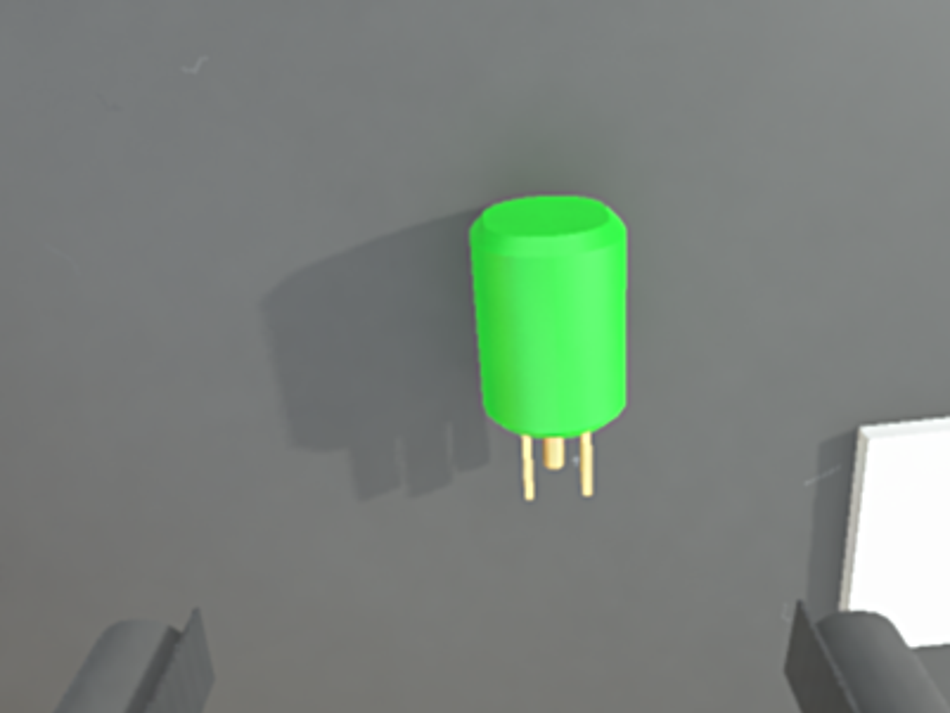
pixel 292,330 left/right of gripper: left
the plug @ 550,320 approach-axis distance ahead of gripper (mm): 69
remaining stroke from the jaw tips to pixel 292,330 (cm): 10.4
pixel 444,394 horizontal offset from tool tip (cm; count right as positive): -1.2
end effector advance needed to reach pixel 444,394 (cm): 10.5
